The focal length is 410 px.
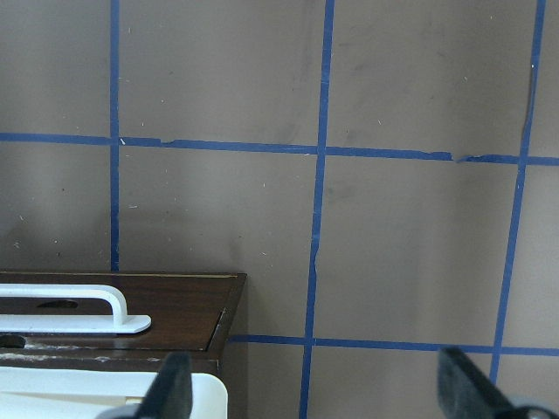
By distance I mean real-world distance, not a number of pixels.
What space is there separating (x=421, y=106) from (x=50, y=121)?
0.433 metres

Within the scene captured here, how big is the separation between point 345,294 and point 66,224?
1.150 feet

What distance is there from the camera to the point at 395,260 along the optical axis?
19.50 inches

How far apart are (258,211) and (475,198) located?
0.260 metres

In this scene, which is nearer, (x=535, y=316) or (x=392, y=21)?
(x=392, y=21)

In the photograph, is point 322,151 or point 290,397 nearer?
point 322,151

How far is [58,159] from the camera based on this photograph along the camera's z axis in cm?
48.0

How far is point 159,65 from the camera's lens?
464 mm

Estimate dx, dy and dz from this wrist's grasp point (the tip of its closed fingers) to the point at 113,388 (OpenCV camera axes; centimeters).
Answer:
(-12.5, 6.2, 11.2)

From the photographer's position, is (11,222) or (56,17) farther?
(11,222)

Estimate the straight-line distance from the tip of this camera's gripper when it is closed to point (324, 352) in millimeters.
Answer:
375

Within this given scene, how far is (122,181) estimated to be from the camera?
483mm

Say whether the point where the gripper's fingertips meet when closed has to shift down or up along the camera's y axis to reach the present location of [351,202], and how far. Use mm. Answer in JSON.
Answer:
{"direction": "up", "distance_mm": 68}

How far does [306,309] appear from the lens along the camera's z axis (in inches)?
19.87

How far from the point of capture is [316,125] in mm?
472

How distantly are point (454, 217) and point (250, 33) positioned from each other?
0.322 meters

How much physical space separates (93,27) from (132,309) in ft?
1.047

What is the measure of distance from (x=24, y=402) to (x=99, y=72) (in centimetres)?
35.4

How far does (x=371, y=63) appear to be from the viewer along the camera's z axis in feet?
1.515

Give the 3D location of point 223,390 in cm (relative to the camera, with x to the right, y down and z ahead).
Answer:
(-4.0, 12.6, 28.5)

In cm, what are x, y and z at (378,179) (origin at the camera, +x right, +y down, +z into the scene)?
(11.6, -3.8, 48.1)

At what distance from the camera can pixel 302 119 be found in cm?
47.1

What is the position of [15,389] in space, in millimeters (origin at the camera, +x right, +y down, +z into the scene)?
(-175, 118, 266)

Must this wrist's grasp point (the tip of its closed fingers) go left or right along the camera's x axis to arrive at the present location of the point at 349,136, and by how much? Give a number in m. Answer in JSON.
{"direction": "right", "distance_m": 0.069}

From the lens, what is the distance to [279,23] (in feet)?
1.496
